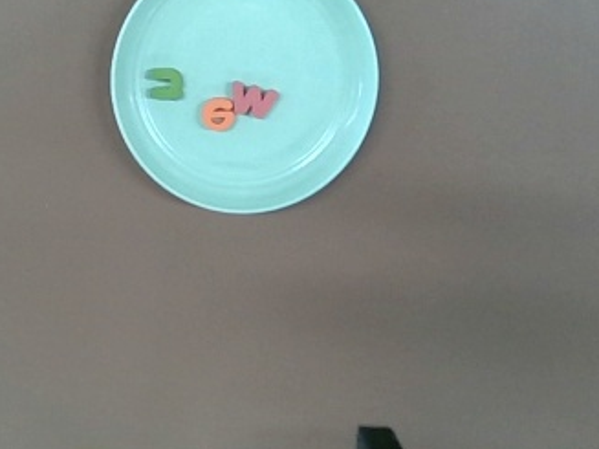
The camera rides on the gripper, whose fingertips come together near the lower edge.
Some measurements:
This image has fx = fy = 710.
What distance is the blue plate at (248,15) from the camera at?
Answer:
53.4cm
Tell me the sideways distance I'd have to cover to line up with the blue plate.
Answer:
Right 4.9cm
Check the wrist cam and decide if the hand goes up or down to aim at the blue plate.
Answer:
Up
